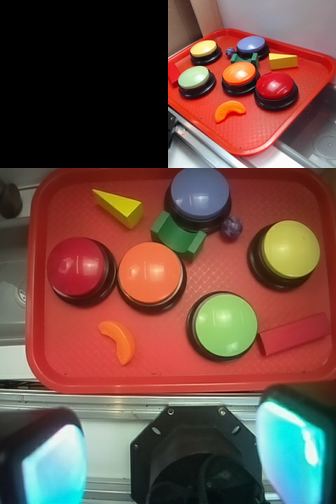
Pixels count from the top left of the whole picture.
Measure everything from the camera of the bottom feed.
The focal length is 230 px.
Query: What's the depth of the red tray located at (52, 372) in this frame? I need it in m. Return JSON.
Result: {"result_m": 0.282}
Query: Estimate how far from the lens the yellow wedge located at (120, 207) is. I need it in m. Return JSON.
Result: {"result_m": 0.268}
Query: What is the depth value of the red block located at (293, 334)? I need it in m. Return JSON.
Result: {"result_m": 0.279}
